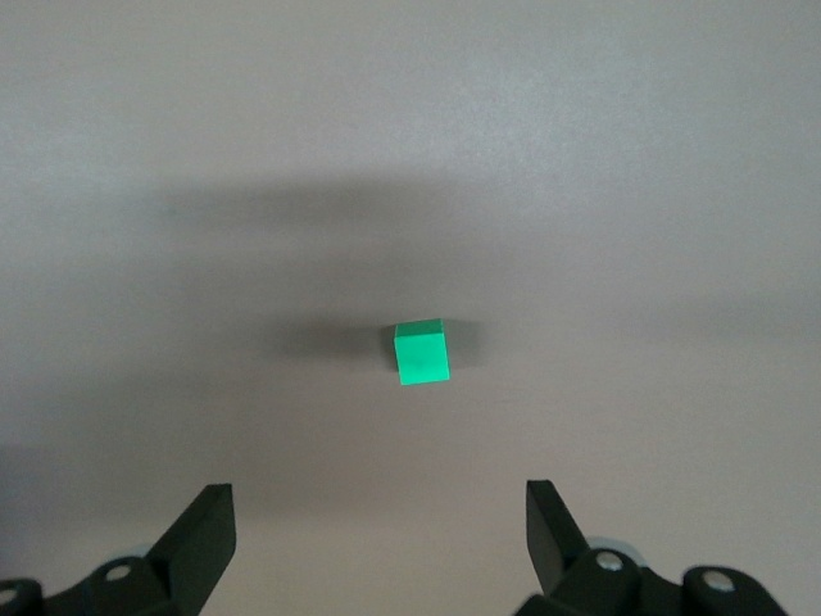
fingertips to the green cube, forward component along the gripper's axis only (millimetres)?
Approximately 189 millimetres

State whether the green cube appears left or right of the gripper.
Right

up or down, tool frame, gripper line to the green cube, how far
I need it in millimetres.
Up 7 millimetres

